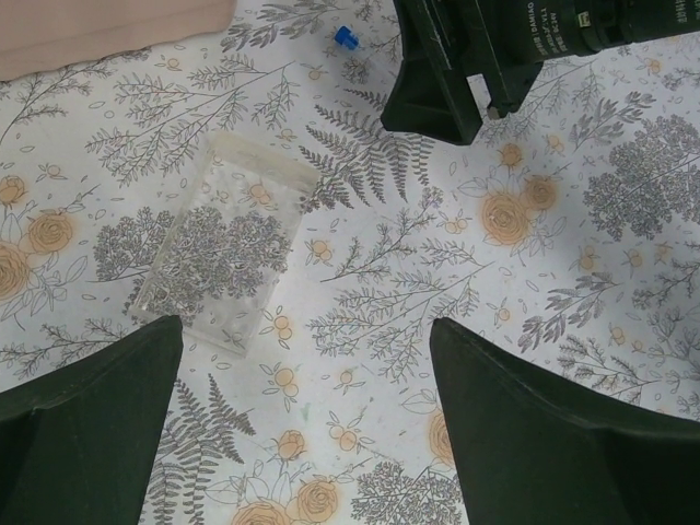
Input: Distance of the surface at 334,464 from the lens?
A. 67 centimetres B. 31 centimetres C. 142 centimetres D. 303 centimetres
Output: B
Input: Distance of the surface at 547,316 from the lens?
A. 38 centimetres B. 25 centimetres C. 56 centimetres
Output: A
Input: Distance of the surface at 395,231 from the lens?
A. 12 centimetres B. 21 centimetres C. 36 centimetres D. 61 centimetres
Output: C
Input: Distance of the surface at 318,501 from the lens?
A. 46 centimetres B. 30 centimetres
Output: B
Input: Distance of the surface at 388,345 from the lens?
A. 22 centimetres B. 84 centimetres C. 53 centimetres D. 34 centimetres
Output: D
